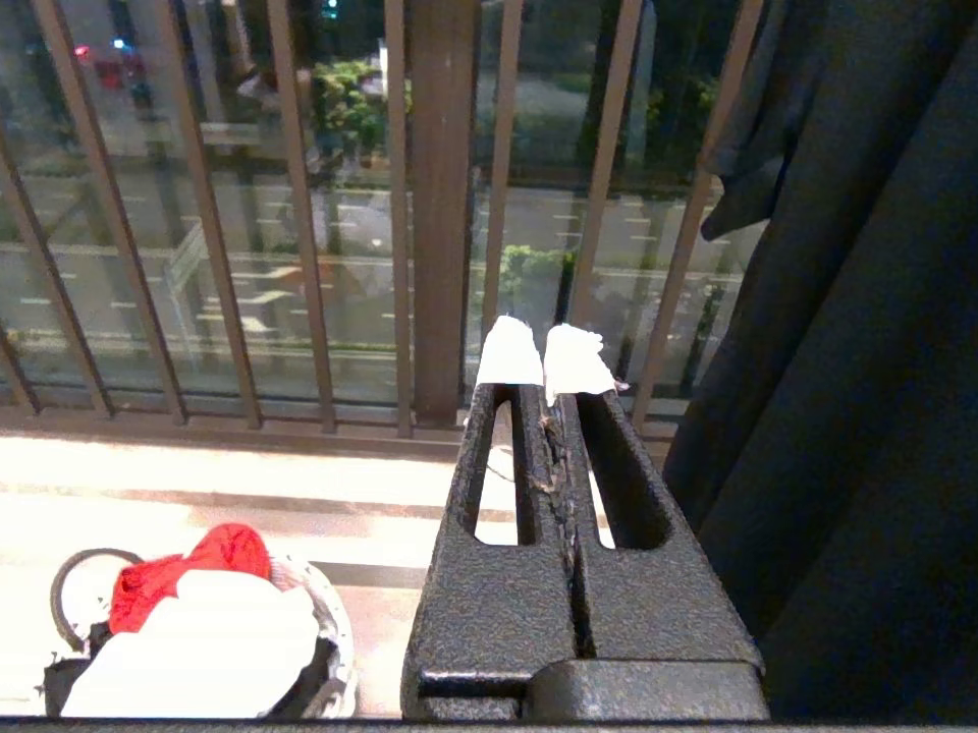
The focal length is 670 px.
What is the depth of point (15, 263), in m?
0.95
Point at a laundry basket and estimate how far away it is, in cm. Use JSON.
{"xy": [333, 632], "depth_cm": 86.4}
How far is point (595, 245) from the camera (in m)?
0.89
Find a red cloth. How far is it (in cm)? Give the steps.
Pixel: (177, 565)
Edge pixels: (111, 604), (264, 544)
Size in the image = √((264 − 111)² + (604 − 544)²) = 164 px
True size ≈ 20.8 cm
Distance from the camera = focal length × true size ÷ size in the image = 670 × 20.8 ÷ 164 = 85.0 cm
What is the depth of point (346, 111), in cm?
79.6
